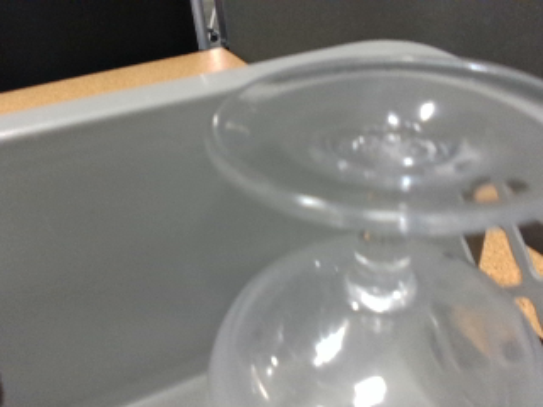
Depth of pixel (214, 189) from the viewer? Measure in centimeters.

Roughly 17.7 cm from the viewpoint.

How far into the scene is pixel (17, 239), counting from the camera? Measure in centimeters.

Maybe 15.7 cm.

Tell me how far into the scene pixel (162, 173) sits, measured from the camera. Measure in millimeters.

Pixel (162, 173) sits about 166 mm away.

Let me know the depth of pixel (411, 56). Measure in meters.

Roughly 0.169 m from the viewpoint.

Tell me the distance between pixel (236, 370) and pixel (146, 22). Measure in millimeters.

I get 696 mm.

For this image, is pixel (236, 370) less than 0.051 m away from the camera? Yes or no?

no

